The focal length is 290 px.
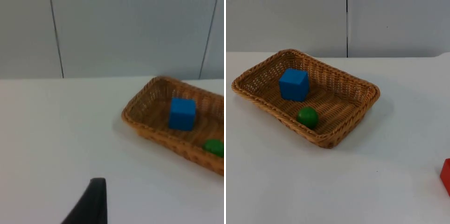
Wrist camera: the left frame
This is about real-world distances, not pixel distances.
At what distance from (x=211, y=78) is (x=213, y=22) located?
0.179m

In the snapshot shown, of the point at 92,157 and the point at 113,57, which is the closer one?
the point at 92,157

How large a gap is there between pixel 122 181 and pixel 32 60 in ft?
1.434

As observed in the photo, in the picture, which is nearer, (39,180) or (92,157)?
(39,180)

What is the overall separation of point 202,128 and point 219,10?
0.306 meters

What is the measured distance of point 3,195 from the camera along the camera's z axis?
0.522m

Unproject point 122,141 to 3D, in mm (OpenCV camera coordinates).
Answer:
(23, 65, 626)

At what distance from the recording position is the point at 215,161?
507mm

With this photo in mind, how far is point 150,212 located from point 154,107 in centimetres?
27.3

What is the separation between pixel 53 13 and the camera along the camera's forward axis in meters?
0.707

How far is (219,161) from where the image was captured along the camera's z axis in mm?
504

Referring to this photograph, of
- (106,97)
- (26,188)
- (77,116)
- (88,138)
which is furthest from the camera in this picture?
(106,97)

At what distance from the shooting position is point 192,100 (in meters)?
0.627

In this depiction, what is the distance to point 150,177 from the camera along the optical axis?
550 millimetres

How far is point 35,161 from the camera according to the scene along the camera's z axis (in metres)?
0.585

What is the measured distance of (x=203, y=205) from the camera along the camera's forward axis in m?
0.504

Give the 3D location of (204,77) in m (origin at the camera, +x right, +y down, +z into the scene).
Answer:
(0.273, -0.103, 0.854)

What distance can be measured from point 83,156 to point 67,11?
0.359 m

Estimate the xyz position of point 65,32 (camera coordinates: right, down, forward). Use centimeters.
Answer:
(-12.0, -20.3, 74.2)

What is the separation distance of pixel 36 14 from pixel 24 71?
17.3cm

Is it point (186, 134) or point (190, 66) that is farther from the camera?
point (190, 66)

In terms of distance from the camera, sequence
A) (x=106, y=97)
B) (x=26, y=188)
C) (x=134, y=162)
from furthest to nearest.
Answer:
(x=106, y=97) → (x=134, y=162) → (x=26, y=188)

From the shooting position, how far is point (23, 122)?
67.8 cm
